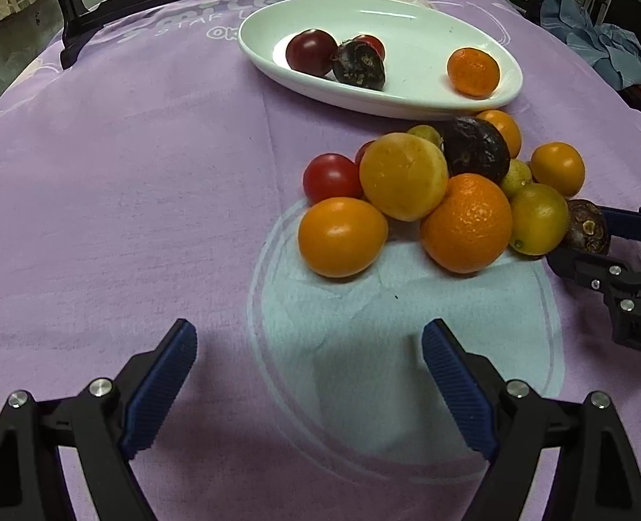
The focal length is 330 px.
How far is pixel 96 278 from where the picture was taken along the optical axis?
141 mm

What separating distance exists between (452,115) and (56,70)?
49.5 cm

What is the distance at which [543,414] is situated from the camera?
6.2 centimetres

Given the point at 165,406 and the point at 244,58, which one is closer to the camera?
the point at 165,406

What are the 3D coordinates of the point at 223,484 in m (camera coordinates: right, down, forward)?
(-0.036, 0.089, 0.101)

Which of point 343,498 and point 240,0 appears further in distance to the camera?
point 240,0

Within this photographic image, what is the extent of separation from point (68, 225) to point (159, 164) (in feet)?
0.24

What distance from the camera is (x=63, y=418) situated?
58 mm

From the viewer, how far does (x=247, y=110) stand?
206 millimetres

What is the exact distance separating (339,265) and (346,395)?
0.175 ft

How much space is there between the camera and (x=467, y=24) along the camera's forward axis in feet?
0.85

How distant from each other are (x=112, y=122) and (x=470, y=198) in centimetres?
25.7

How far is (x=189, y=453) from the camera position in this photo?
0.11 meters

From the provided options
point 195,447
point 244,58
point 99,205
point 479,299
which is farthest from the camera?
point 244,58

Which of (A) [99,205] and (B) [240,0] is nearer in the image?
(A) [99,205]

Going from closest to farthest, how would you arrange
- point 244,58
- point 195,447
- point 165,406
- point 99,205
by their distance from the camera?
point 165,406 → point 195,447 → point 99,205 → point 244,58

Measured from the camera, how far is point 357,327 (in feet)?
0.45

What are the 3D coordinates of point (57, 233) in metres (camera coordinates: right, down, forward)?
(-0.163, -0.013, 0.152)

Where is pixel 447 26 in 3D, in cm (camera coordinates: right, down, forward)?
(14.7, -25.9, 27.5)

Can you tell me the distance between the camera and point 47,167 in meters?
0.18

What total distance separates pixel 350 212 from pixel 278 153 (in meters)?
0.08

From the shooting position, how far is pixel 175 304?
0.14 m

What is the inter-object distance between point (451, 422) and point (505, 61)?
298 millimetres
